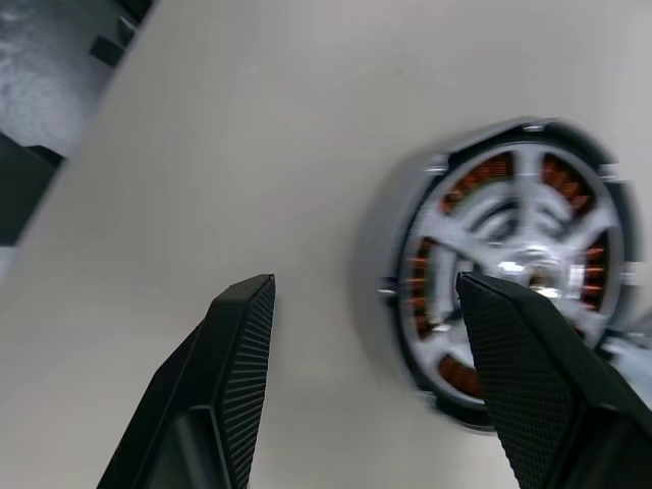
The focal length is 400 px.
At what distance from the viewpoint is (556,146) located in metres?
0.11

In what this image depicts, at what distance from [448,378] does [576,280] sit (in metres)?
0.05

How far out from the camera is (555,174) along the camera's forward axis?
0.11 meters

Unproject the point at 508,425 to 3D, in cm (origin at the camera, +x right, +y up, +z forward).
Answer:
(3.6, -3.5, 7.6)

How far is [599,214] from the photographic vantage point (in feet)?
0.38

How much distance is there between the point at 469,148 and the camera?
106 mm

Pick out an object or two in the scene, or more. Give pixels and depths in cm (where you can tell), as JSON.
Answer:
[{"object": "rotor", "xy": [525, 239]}, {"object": "housing", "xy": [408, 307], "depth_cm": 10.8}]

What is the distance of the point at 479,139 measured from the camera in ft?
0.35

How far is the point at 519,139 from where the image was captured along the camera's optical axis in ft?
0.35

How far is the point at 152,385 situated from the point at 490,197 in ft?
0.31

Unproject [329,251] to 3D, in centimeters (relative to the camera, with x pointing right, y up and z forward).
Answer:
(0.2, -0.2, 11.2)

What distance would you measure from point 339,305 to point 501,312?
0.04 m

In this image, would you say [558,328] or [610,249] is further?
[610,249]

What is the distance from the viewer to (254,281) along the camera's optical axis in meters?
0.09

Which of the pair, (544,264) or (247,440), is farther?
(544,264)

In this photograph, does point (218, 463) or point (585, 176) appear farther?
point (585, 176)

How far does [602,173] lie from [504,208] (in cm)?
3.2

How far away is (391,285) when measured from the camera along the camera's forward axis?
0.11 meters
